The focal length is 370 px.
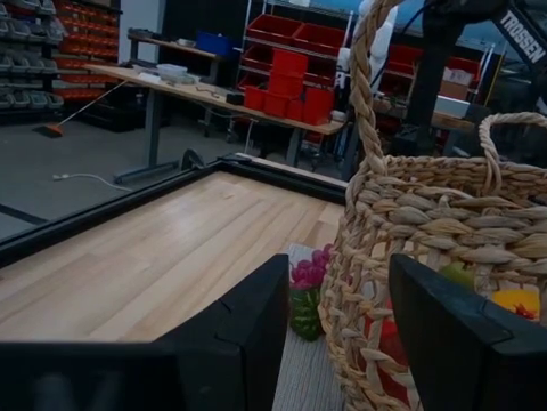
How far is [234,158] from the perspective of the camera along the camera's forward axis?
90.1cm

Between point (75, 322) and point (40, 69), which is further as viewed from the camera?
point (40, 69)

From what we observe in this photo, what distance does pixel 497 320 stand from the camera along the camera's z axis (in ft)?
0.204

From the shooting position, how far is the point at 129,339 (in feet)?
1.082

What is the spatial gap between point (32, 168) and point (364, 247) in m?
3.258

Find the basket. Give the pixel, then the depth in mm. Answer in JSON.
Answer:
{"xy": [490, 228], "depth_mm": 160}

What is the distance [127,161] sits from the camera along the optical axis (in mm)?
3408

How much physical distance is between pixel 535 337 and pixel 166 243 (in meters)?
0.475

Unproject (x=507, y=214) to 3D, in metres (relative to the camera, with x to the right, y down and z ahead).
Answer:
(0.107, 0.004, 0.158)

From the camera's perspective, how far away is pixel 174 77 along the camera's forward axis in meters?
2.908

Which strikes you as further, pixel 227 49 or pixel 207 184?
pixel 227 49

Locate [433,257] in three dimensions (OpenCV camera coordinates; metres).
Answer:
(0.079, 0.026, 0.174)

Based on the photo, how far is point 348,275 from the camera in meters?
0.221

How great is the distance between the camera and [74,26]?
4298mm

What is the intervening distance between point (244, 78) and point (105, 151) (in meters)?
1.618

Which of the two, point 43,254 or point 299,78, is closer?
point 43,254

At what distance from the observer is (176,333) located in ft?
0.206

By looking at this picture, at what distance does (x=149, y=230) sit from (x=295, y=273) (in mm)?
237
